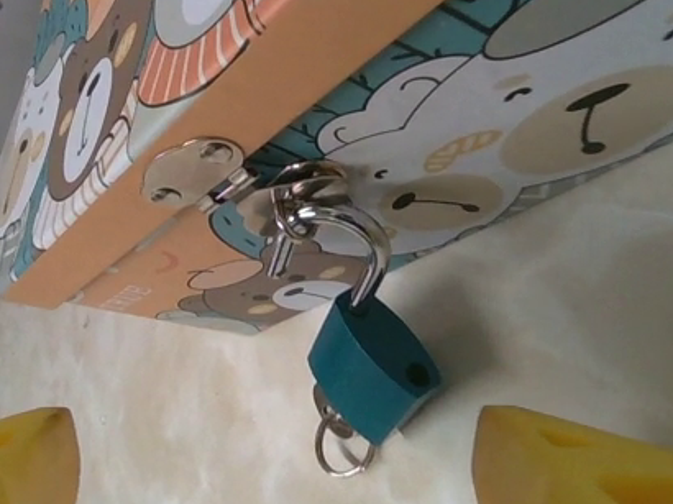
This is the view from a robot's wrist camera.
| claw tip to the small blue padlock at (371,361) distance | 3 cm |
